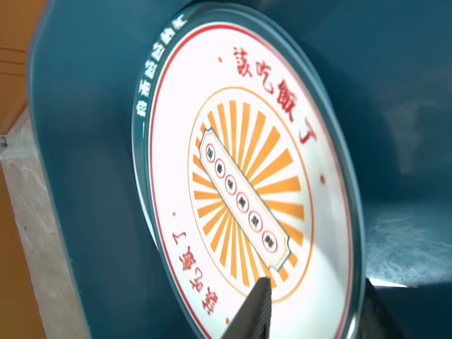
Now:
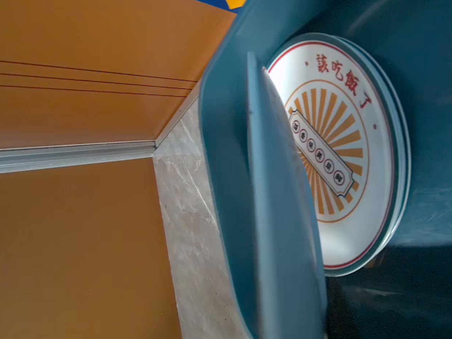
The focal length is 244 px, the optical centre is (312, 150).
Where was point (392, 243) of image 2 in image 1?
hidden
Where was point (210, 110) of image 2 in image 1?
[53, 103]
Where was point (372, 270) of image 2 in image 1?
hidden
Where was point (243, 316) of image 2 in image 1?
on the gripper
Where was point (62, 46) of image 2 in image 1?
out of view
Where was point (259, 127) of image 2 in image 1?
moved
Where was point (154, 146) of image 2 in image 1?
[4, 144]
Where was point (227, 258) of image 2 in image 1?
[89, 329]
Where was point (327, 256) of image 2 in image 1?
hidden
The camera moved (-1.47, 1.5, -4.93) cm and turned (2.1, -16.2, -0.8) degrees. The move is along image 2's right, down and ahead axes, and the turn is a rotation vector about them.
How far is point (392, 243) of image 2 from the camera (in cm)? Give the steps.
Same point in image 1: hidden, so can't triangulate
Depth by eye ≈ 18.4 cm
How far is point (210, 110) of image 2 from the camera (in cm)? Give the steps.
Same point in image 1: (53, 103)
Lens distortion: small
Corrected for the turn = (53, 103) rotated by (-2.1, 16.2, 0.8) degrees = (170, 118)
Shift in x = 170 - 210 = -40 px
Pixels from centre = 170 - 312 = -142 px
Depth = (focal length · move right - pixels from centre · move ahead) / shift = (244 · (-1.47) - (-142) · (-4.93)) / (-40) = (-358.68 - 700.06) / (-40) = -1058.74 / (-40) = 26.5 cm
